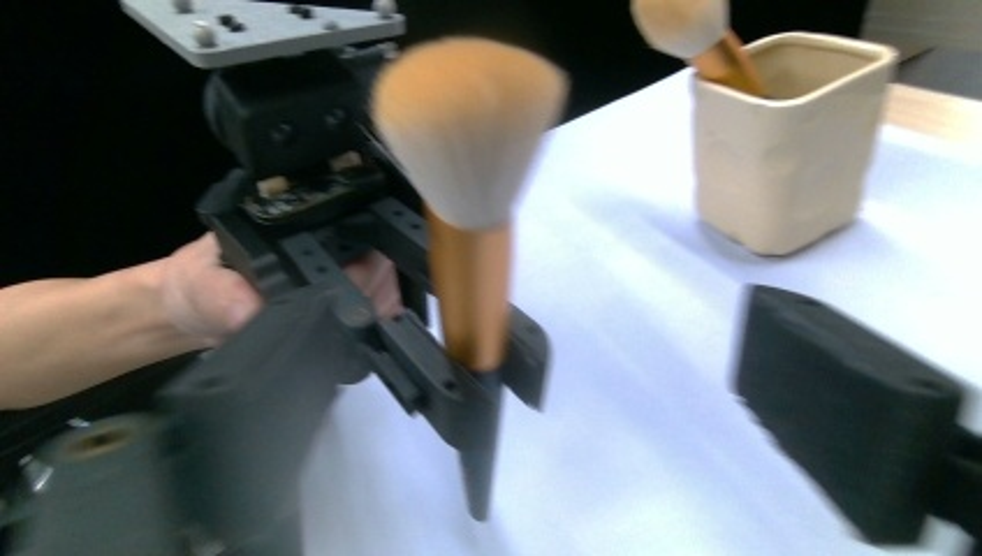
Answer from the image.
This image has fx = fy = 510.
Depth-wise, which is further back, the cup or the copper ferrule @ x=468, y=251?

cup

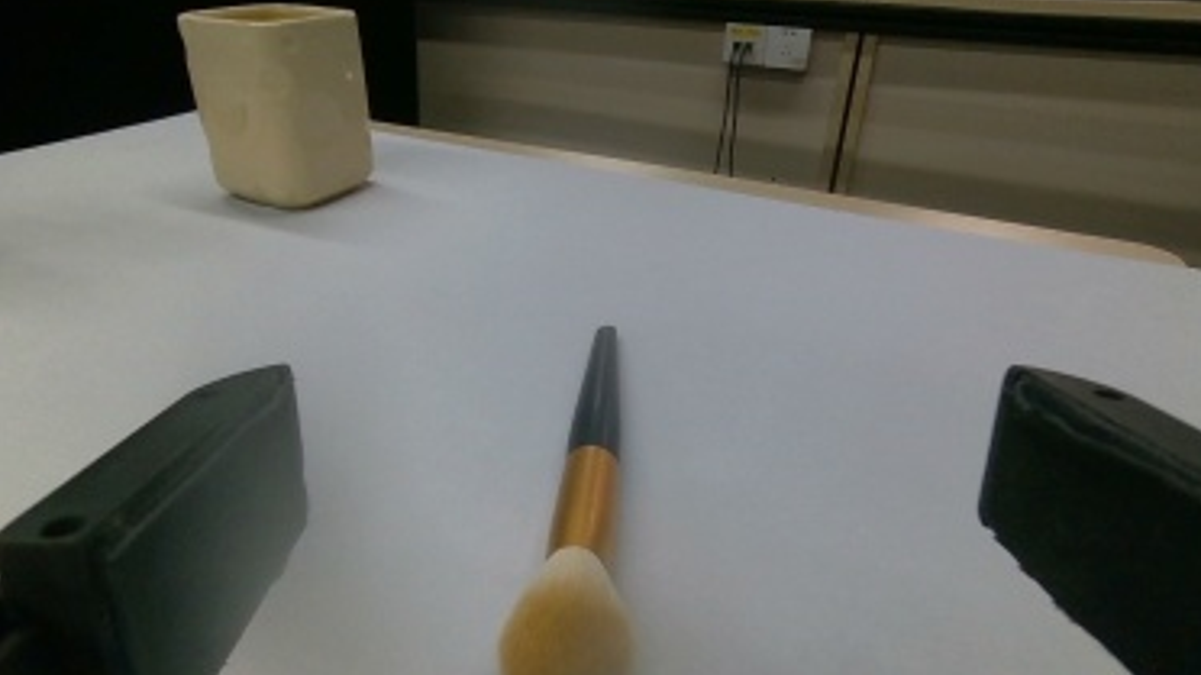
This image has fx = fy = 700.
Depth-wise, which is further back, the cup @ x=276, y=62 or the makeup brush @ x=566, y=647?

cup

